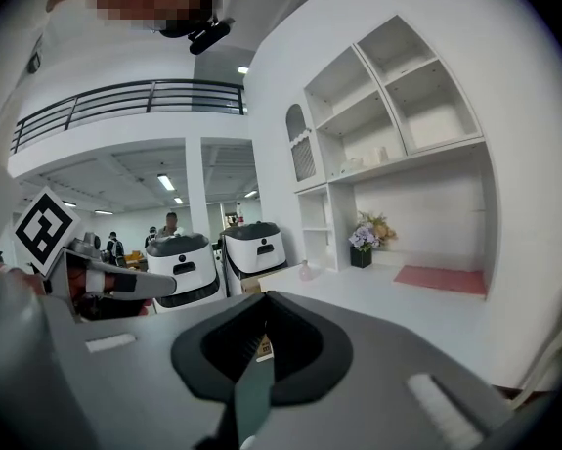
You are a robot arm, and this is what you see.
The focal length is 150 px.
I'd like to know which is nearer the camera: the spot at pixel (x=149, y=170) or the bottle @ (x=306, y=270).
The bottle @ (x=306, y=270) is closer to the camera.
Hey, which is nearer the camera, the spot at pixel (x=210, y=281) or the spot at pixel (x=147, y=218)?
Pretty sure it's the spot at pixel (x=210, y=281).
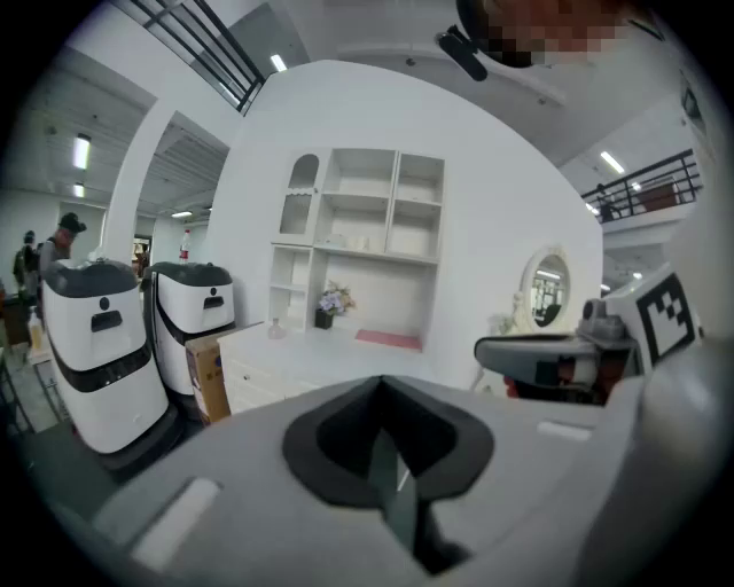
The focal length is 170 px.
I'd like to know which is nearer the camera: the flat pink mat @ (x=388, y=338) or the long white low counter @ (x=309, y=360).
The long white low counter is closer to the camera.
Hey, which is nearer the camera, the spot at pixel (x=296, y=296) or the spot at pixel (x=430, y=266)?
Pretty sure it's the spot at pixel (x=430, y=266).
